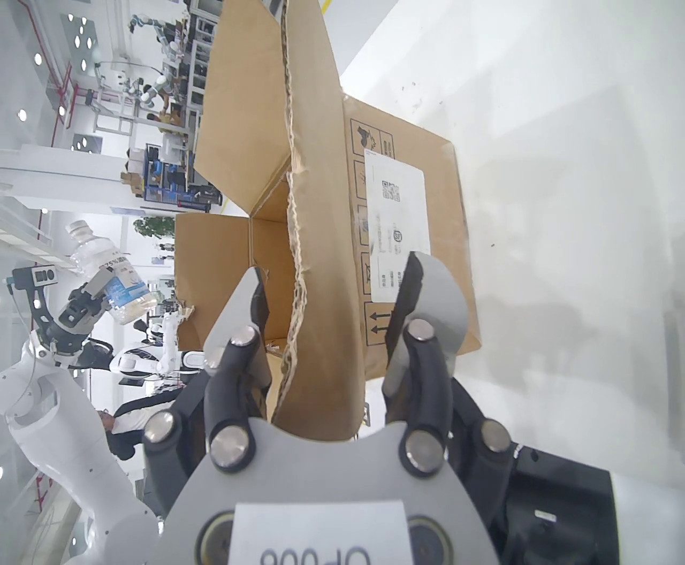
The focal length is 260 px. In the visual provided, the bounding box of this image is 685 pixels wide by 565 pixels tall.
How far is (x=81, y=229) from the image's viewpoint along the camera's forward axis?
1.337 feet

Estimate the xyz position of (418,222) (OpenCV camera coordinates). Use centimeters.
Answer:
(7.7, -4.5, 23.2)

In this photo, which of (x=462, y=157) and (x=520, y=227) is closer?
(x=520, y=227)

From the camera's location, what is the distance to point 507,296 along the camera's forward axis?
242 mm

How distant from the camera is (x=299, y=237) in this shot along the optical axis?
0.104 m

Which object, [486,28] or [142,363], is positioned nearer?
[486,28]

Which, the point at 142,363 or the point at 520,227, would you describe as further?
the point at 142,363

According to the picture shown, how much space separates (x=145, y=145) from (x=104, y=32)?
237.3cm

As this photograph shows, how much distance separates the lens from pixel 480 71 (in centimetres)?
27.8

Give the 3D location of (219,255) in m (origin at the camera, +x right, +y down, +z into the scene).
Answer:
(-0.193, -0.027, 0.430)

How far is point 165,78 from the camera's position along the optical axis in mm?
3994

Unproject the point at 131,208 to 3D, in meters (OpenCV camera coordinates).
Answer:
(-4.257, -1.328, 5.241)

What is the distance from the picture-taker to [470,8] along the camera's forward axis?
288 mm

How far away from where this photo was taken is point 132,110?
15.000 ft

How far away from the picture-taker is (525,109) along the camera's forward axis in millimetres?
235

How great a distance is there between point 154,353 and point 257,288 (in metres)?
2.279

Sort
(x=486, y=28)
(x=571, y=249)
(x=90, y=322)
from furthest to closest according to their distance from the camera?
(x=90, y=322) → (x=486, y=28) → (x=571, y=249)

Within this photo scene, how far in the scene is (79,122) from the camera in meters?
5.127

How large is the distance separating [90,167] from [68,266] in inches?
98.91

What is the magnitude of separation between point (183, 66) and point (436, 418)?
239.08 inches

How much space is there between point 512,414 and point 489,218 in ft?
0.641

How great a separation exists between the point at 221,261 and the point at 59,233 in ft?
26.923

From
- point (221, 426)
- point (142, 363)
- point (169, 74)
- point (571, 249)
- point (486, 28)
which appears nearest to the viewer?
point (221, 426)
